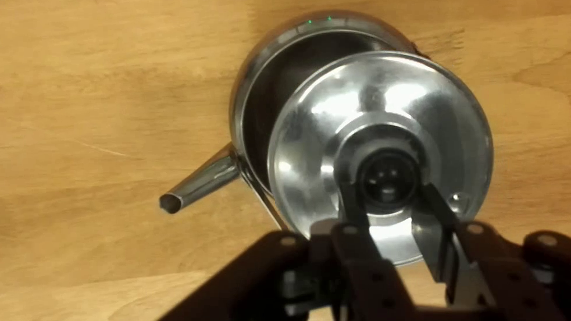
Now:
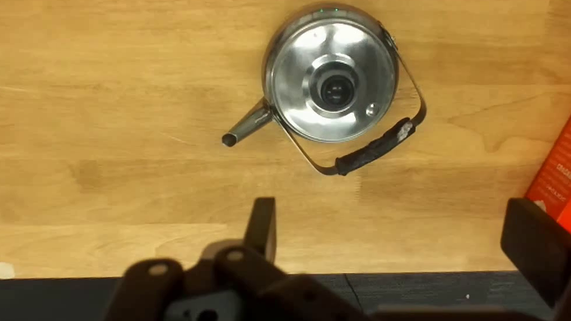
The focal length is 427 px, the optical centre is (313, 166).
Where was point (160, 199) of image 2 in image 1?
[104, 245]
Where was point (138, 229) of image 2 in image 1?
[80, 292]
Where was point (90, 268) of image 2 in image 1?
out of view
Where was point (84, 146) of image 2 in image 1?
out of view
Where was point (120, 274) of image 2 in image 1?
out of view
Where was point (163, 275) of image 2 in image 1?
on the gripper
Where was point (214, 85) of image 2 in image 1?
[156, 63]
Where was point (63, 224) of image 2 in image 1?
out of view
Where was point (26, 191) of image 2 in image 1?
out of view
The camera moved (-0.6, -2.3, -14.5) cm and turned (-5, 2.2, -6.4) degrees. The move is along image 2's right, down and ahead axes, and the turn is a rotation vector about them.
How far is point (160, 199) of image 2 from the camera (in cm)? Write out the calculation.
In image 1: (104, 245)
Lens distortion: small
Corrected for the turn = (104, 245) rotated by (5, -2.2, 6.4) degrees = (80, 183)
Shift in x = 80 - 160 = -80 px
Pixels from centre = 80 - 313 = -233 px
Depth = (focal length * move right - pixels from centre * move ahead) / shift = (427 * (-0.6) - (-233) * (-14.5)) / (-80) = (-256.2 - 3378.5) / (-80) = -3634.7 / (-80) = 45.4 cm
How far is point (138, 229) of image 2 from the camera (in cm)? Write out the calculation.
In image 1: (80, 292)
Lens distortion: small
Corrected for the turn = (80, 292) rotated by (5, -2.2, 6.4) degrees = (52, 227)
Shift in x = 52 - 138 = -86 px
Pixels from centre = 52 - 313 = -261 px
Depth = (focal length * move right - pixels from centre * move ahead) / shift = (427 * (-0.6) - (-261) * (-14.5)) / (-86) = (-256.2 - 3784.5) / (-86) = -4040.7 / (-86) = 47.0 cm
